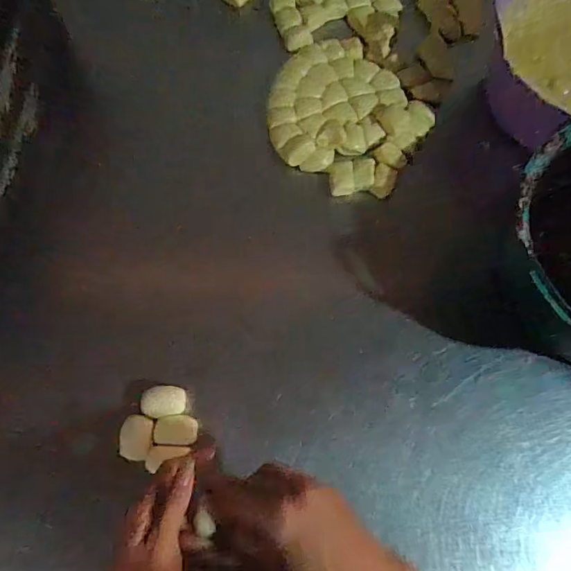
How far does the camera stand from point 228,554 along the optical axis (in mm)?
369

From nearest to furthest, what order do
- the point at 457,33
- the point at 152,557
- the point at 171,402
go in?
the point at 152,557 < the point at 171,402 < the point at 457,33

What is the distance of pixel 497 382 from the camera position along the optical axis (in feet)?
1.722

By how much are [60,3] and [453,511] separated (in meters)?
0.805

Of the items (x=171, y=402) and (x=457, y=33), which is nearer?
(x=171, y=402)

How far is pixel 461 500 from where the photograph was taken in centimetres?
48.9

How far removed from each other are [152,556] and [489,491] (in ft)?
1.169

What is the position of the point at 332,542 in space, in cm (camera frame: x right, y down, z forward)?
(3.3, 18.2, 32.4)

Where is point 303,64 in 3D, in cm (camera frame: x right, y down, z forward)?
(2.4, -30.5, 63.2)

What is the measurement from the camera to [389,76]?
2.081 ft

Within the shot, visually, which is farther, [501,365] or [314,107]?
[314,107]

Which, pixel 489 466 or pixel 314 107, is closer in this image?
pixel 489 466

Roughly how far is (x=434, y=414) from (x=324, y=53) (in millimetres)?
499

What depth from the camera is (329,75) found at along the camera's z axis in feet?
2.067

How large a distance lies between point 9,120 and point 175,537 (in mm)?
486

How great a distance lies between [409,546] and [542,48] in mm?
640

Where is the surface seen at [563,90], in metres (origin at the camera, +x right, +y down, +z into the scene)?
(0.365, -0.256, 0.603)

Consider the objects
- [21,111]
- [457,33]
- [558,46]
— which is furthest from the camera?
[457,33]

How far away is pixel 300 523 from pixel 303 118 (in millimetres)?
482

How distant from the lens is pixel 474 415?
0.515 metres

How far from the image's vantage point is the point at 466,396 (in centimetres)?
51.7

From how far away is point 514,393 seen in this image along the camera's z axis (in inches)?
20.62

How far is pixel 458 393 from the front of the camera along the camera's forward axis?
51.8 centimetres
